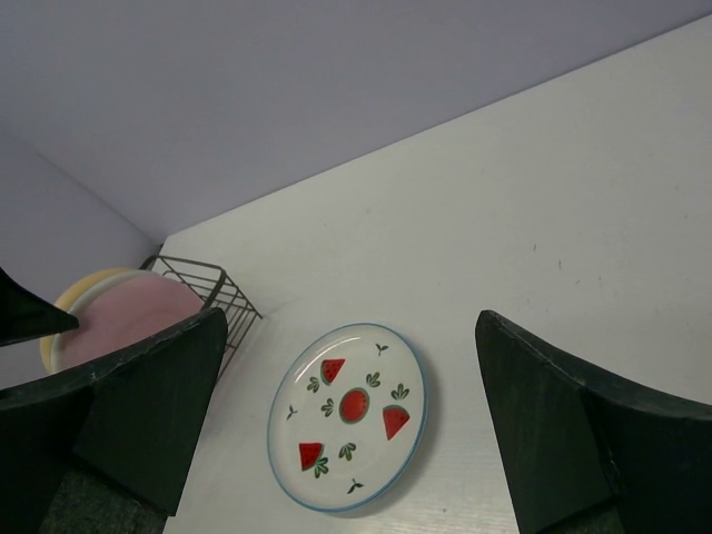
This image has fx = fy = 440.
Operator: So how far is the pink plate near (117, 317) from the flat plate near (350, 417)? Report lengths in inches.
Robot: 12.3
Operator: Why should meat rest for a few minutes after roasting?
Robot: Resting helps the meat hold on to its juices when it is cut.
Operator: Give the depth of the spot at pixel (150, 115) relative to the camera. Report lengths in inches.
Robot: 30.3
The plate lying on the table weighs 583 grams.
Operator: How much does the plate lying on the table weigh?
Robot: 583 grams
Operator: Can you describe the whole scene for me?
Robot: A pale tabletop sits against a plain wall, with a patterned plate lying on it. To the left, a dark wire rack holds several plates, the front one pink. Dark gripper fingers come into view at the bottom of the photo.
Operator: Give the 3D distance separating the spot at pixel (666, 352) and the spot at pixel (169, 500). Report lengths in inches.
Robot: 15.6
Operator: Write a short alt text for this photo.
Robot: A gripper's dark fingers over a pale surface with a decorated plate and a wire rack holding more plates.
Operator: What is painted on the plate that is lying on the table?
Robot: It is decorated with red watermelon pieces and small green leaves.
